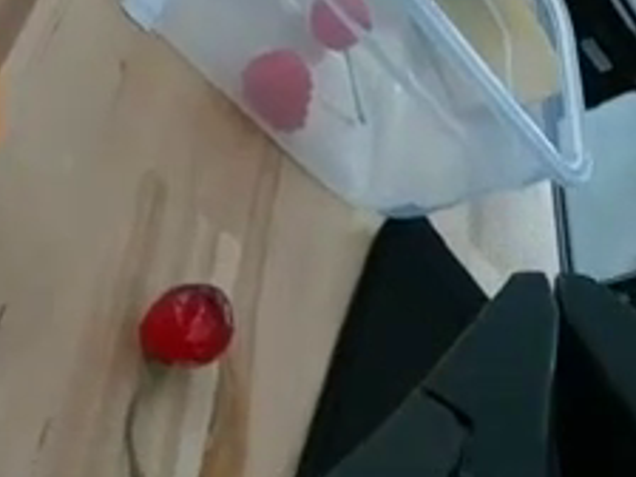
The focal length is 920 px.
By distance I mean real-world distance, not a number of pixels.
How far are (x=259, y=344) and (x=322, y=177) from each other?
0.08 m

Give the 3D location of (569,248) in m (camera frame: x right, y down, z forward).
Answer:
(0.148, 0.006, 0.529)

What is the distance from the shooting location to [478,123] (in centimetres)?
28.6

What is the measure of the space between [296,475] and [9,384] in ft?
0.31

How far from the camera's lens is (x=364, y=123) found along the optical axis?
30.4cm

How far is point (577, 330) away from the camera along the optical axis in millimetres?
86

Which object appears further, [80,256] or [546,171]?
[546,171]

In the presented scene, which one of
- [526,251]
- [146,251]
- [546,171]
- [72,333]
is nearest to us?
[72,333]

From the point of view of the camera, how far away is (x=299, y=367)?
0.30 meters

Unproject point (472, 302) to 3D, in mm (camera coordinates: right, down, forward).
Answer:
(64, 26, 374)

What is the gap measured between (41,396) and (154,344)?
31 mm

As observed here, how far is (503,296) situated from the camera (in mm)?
96

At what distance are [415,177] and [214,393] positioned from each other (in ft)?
0.34

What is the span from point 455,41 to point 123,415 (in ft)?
0.43

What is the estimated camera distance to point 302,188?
0.33m

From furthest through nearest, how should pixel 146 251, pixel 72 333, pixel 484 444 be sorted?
1. pixel 146 251
2. pixel 72 333
3. pixel 484 444

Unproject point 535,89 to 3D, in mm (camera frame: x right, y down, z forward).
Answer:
(87, -59, 355)

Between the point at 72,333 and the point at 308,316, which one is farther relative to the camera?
the point at 308,316

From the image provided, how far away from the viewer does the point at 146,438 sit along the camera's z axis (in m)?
0.24

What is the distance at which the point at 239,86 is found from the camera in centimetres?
30.8

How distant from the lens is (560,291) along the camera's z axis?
3.82 inches

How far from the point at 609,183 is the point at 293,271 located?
3219mm
